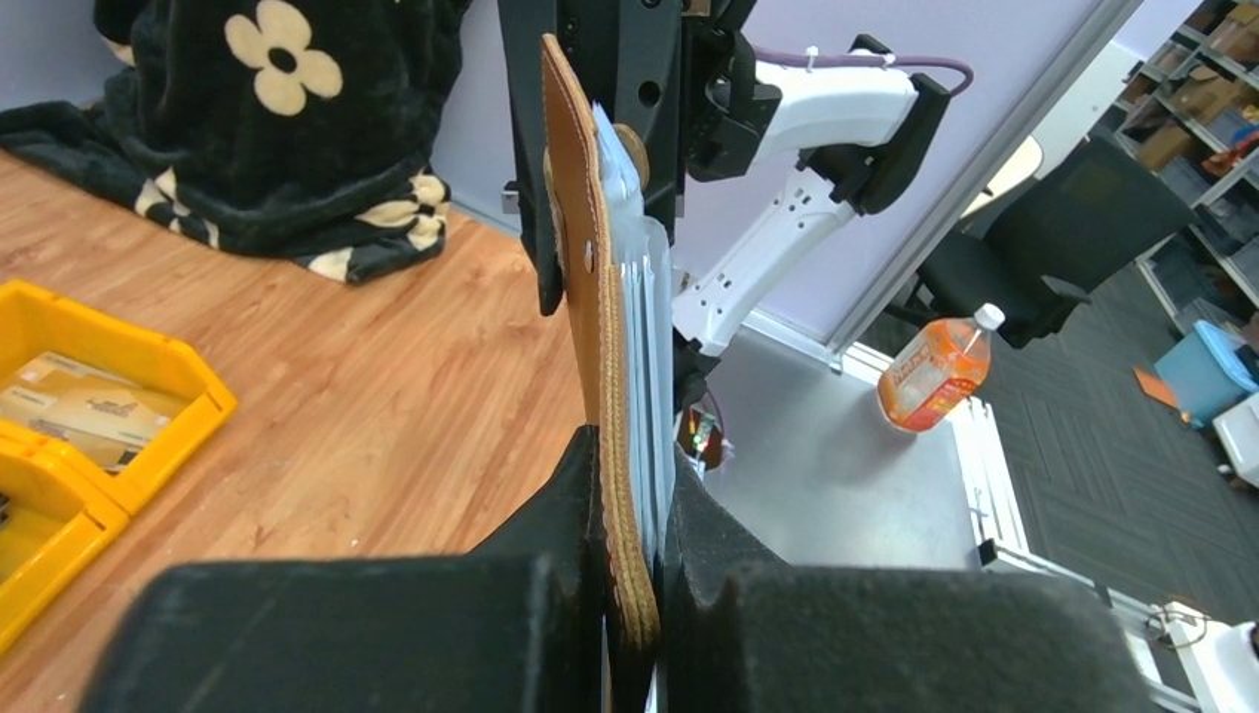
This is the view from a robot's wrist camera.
Estimate where the orange bottle is relative to the camera in 3D, returning x, y, z in cm with axes x right, y down, z forward.
(38.9, 1.2, 83.6)

